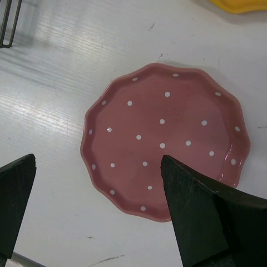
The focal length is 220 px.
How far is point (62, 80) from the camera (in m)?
0.292
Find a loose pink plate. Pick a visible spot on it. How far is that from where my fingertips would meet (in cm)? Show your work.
Where the fingertips would meet: pixel (97, 159), depth ≈ 14.9 cm
Loose pink plate: pixel (165, 142), depth ≈ 27.6 cm
Forward = object depth − fingertip depth = 27.6 − 14.9 = 12.7 cm
Right of the fingertips ≈ 8.1 cm
Down from the fingertips ≈ -0.6 cm
Distance = √(forward² + right² + down²) = √(12.7² + 8.1² + (-0.6)²) = 15.1 cm
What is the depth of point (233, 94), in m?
0.257
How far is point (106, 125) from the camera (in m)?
0.285
